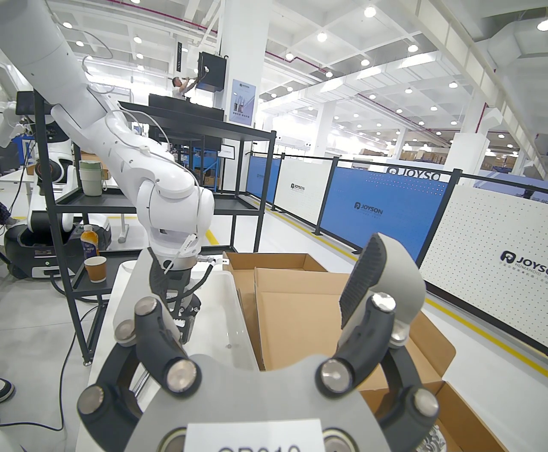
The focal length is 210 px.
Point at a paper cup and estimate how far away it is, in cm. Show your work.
Position in the image: (96, 266)
Endpoints: (95, 256), (95, 282)
Span in pixels = 282 - 256 = 26 px
Physical span ≈ 10.9 cm
Depth = focal length × physical span / span in pixels = 210 × 10.9 / 26 = 88.0 cm
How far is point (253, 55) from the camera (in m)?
2.201
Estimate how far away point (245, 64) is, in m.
2.201
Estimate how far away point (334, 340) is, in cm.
34.2
